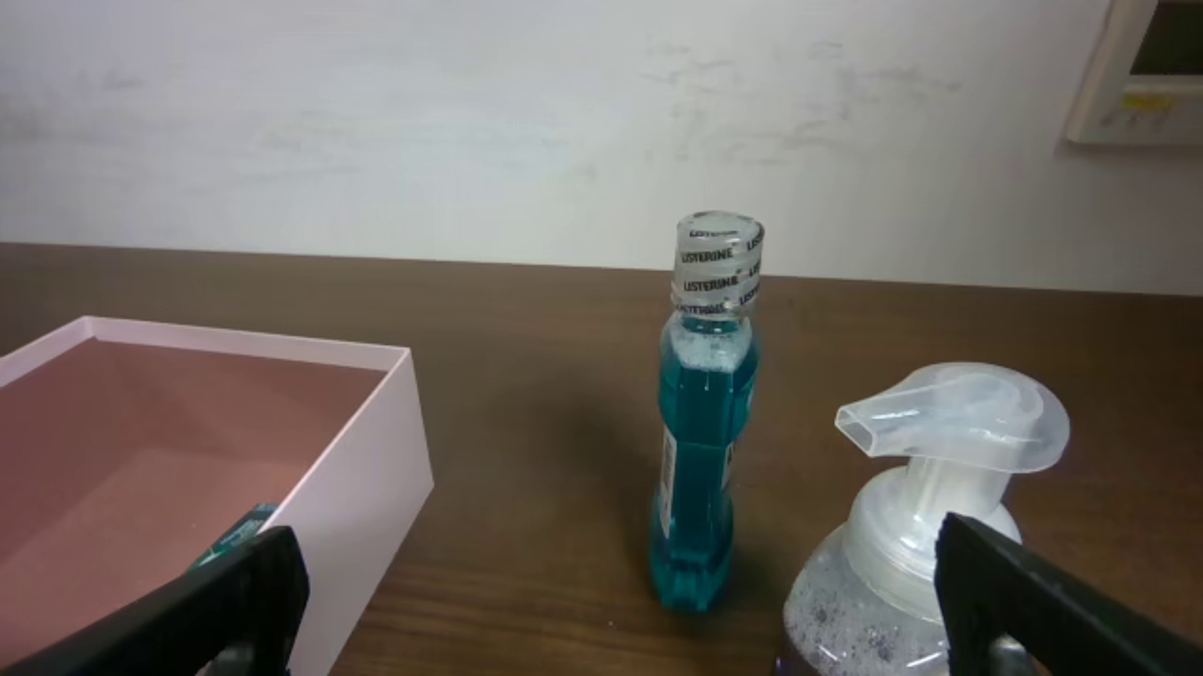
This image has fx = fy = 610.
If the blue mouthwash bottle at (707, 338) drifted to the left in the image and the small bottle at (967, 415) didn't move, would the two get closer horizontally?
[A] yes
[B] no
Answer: B
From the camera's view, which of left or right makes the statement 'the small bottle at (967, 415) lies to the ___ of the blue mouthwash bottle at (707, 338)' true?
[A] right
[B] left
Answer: A
